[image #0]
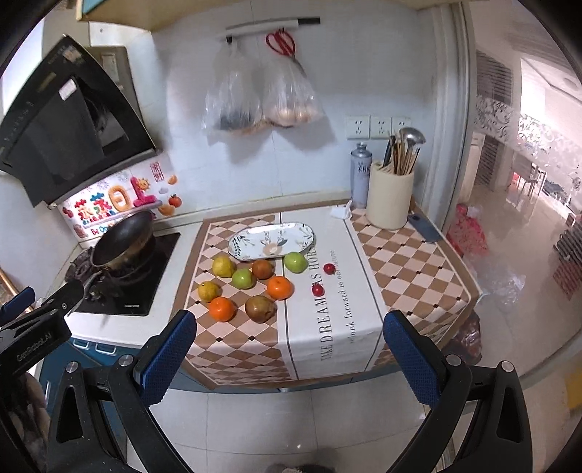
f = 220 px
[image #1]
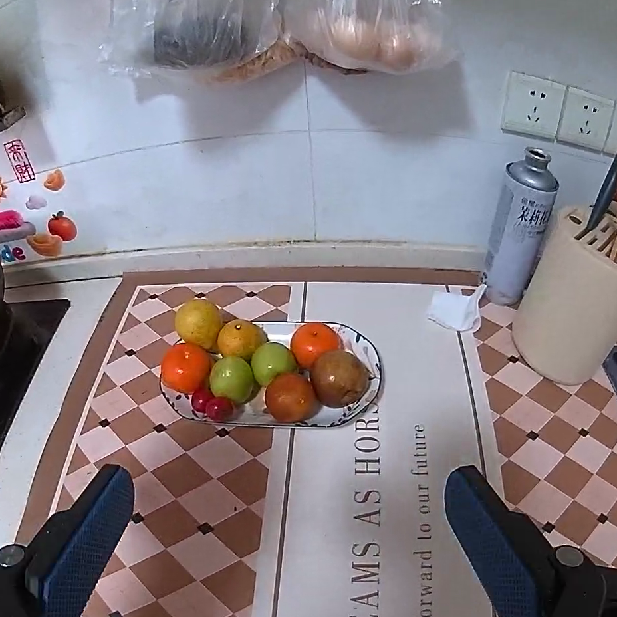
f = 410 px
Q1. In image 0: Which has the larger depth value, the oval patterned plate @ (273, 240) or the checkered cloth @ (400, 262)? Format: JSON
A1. {"answer": "oval patterned plate"}

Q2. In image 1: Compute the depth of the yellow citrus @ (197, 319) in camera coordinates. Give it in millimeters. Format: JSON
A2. {"answer_mm": 494}

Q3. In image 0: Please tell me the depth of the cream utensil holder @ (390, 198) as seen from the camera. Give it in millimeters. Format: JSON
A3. {"answer_mm": 628}

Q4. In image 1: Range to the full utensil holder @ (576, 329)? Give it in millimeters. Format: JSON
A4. {"answer_mm": 403}

